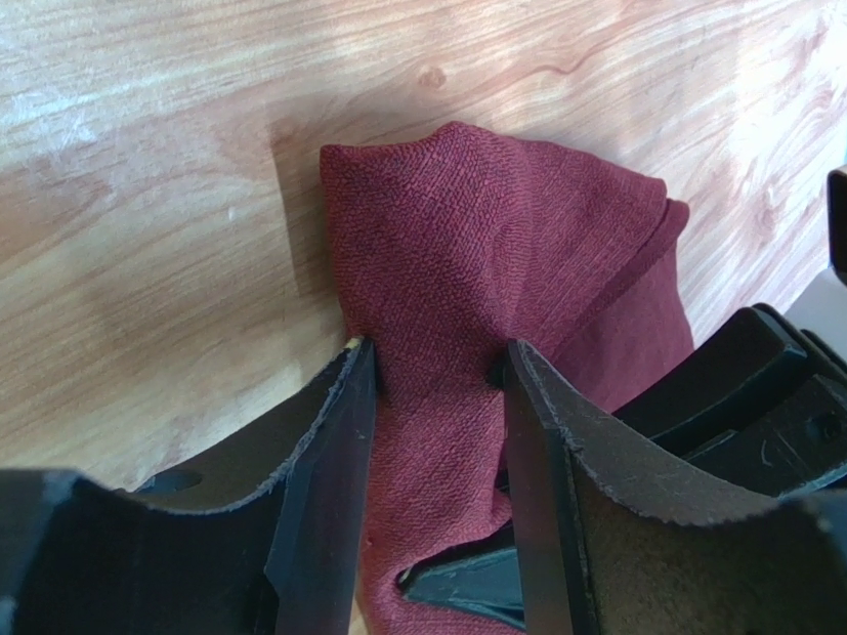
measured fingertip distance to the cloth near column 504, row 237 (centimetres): 4
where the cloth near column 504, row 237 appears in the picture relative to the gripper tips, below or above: above
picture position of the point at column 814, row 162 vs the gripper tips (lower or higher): higher
